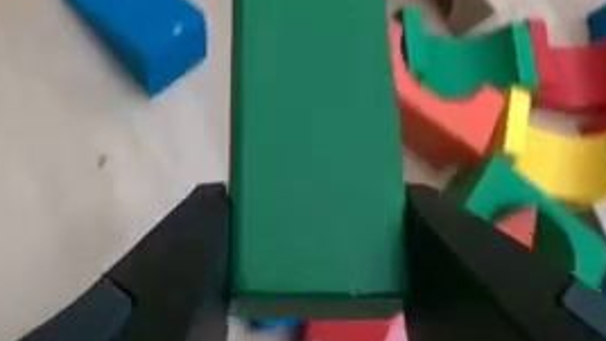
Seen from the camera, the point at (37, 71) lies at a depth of 10.3 in.
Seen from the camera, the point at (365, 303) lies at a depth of 3.8 in.
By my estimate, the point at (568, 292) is 2.9 in from the camera.
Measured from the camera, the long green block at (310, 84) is 4.1 in away.
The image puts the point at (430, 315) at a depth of 3.5 in.
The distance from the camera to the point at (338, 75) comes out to 4.2 in.
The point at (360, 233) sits 3.8 in from the camera.
